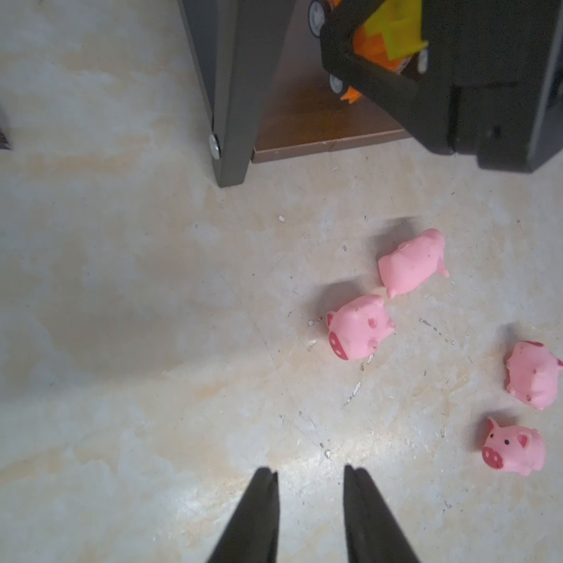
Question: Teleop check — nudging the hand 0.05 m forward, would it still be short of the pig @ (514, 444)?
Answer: Yes.

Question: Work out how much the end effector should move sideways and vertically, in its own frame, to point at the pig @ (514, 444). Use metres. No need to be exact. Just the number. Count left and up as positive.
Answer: [-0.15, -0.10]

